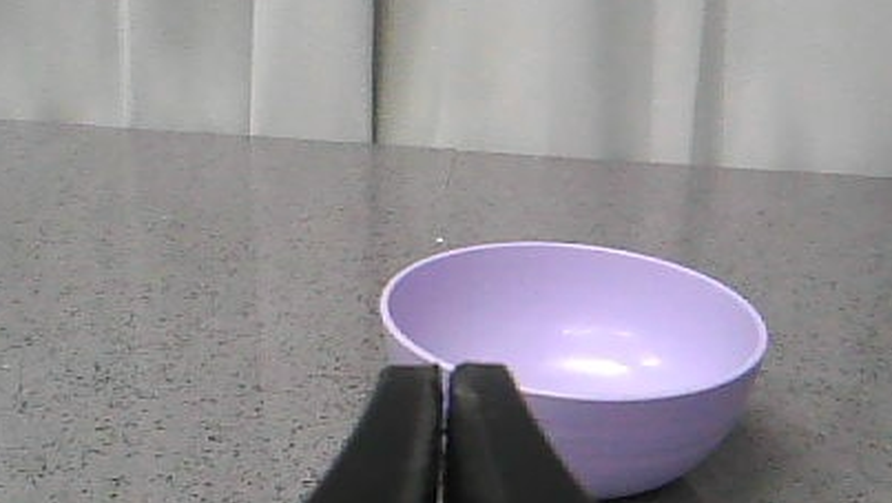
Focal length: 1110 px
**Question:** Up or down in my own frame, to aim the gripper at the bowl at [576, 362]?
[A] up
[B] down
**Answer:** B

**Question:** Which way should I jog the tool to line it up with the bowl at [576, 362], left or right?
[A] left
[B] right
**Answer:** B

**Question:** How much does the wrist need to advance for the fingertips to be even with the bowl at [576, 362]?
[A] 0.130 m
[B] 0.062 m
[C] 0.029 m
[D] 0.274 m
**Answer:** D

